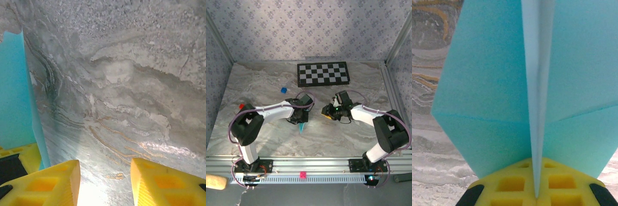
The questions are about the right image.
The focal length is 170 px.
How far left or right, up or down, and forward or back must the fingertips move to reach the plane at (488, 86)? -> Measured from the fingertips in the gripper frame, the plane at (488, 86) lies 1.7 centimetres to the left, 5.2 centimetres up and 1.3 centimetres back.
